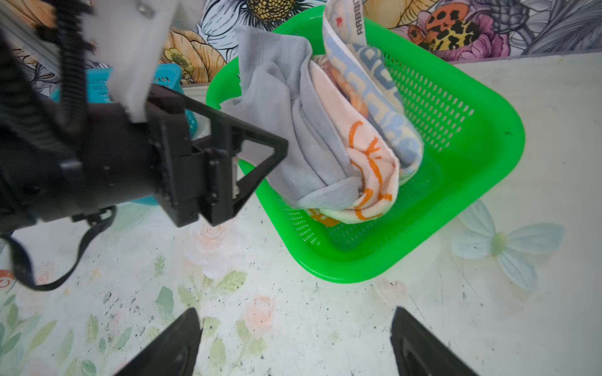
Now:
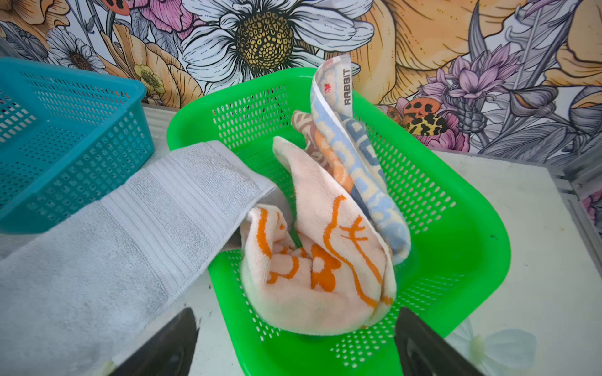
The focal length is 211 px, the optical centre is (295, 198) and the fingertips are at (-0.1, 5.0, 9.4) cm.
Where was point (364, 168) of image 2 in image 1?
[377, 92]
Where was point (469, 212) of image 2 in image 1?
[486, 115]
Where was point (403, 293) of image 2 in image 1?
[422, 203]
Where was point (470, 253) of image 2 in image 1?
[485, 154]
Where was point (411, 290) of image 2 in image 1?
[429, 198]
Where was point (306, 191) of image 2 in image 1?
[326, 123]
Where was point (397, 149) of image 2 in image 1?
[413, 70]
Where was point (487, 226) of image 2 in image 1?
[502, 124]
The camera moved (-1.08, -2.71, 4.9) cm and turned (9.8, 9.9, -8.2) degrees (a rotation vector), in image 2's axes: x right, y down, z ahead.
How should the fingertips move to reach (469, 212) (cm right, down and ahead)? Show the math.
In image 1: (486, 115)
Lens distortion: small
With the camera's turn undone = (486, 115) rotated by (-9.8, -9.9, 8.2) degrees = (428, 183)
Shift in x = 428 - 469 = -41 px
Pixels from centre = 428 - 295 = 133 px
Depth = (focal length * move right - pixels from centre * move ahead) / shift = (211 * (-1.08) - 133 * 4.9) / (-41) = (-227.88 - 651.7) / (-41) = -879.58 / (-41) = 21.5 cm
Right of the camera: about 17.9 cm
Down from the camera: about 1.3 cm
Offset = (right, down, depth) - fingertips = (17.9, 1.3, 21.5) - (-0.1, 5.0, 9.4) = (18.0, -3.7, 12.1) cm
Would the fingertips close on that exact spot? no
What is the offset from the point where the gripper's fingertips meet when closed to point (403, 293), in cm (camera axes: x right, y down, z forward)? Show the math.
In image 1: (422, 203)
Lens distortion: small, but non-square pixels can throw off triangulation
Depth: about 23.6 cm
Right of the camera: about 12.2 cm
Down from the camera: about 9.9 cm
Offset = (right, down, depth) - fingertips = (12.2, 9.9, 23.6) - (-0.1, 5.0, 9.4) = (12.3, 4.9, 14.2) cm
Would the fingertips close on that exact spot? no
